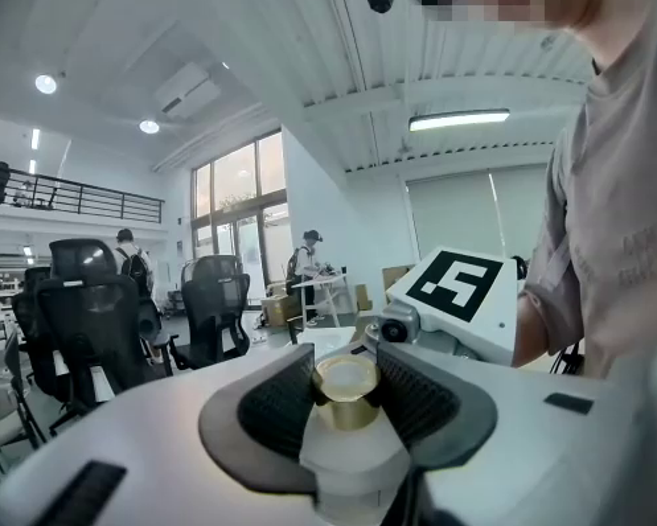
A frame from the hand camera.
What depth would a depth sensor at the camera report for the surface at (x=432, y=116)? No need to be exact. About 1.5 metres
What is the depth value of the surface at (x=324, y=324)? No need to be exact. About 3.0 metres
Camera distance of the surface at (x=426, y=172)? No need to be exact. About 3.0 metres
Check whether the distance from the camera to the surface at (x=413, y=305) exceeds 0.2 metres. No
